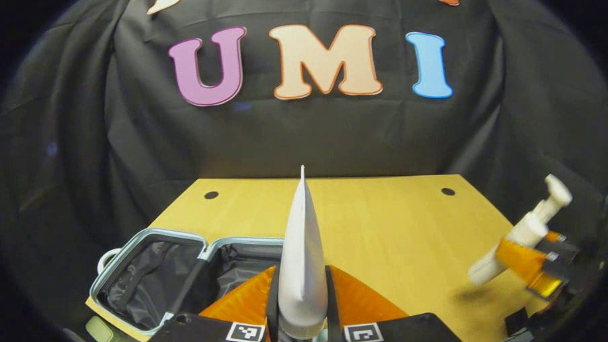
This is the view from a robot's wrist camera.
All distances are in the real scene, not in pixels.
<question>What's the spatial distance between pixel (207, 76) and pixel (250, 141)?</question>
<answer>329 millimetres</answer>
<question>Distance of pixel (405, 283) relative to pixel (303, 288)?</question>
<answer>400 millimetres</answer>
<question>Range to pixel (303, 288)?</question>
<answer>85 millimetres</answer>
